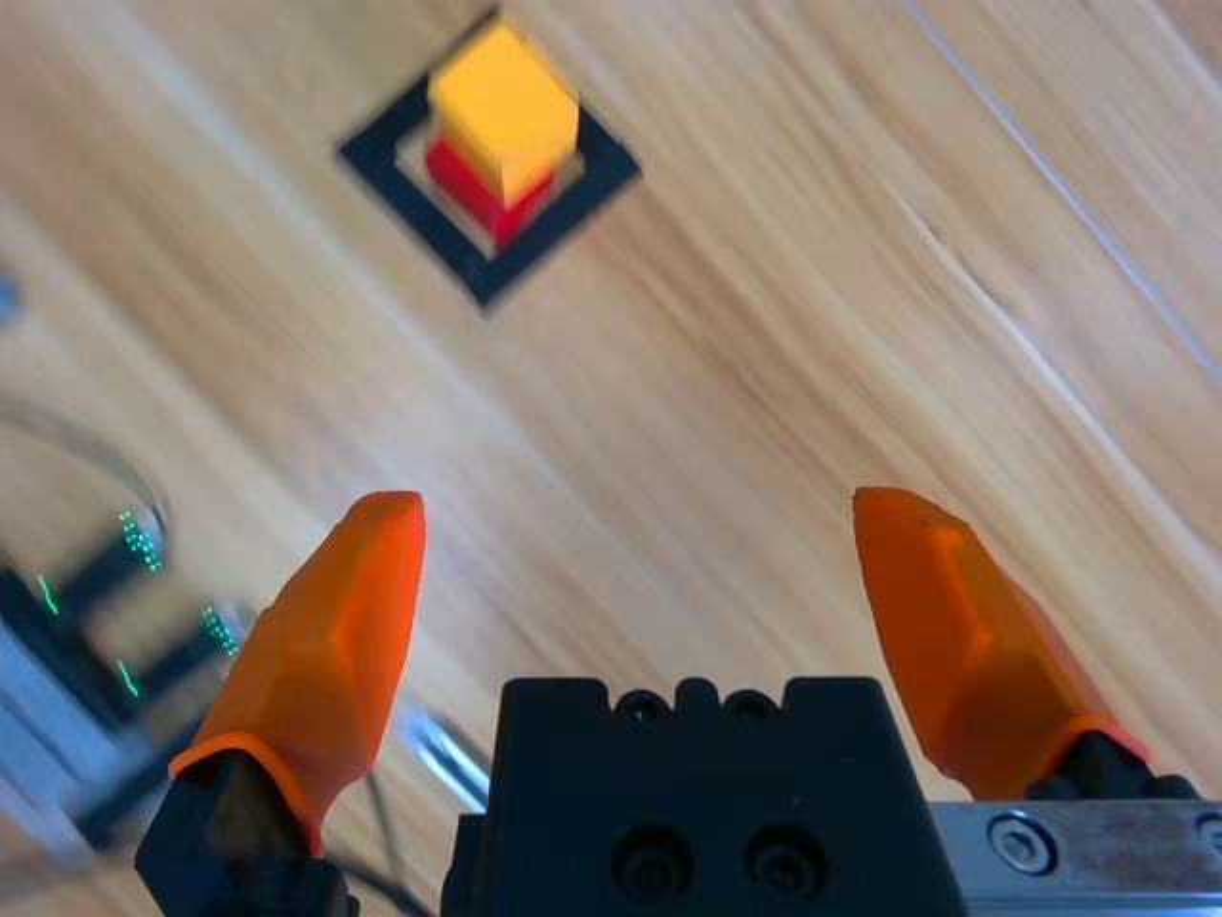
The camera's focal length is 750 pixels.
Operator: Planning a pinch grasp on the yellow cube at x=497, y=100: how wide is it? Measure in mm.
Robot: Around 54 mm.
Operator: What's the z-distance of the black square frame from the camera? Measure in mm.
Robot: Around 340 mm.
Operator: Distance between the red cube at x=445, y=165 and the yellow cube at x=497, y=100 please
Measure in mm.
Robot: Around 48 mm.
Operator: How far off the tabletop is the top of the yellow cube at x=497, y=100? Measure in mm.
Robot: Around 79 mm.
